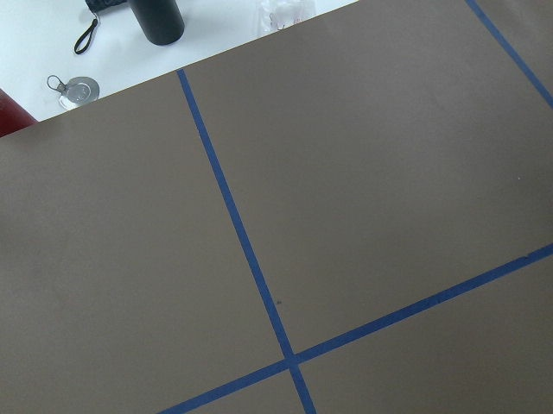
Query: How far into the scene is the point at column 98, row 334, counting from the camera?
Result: approximately 43.3 centimeters
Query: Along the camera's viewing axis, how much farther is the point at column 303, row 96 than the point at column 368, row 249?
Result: approximately 7.4 centimeters
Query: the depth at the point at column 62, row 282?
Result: approximately 45.6 centimeters
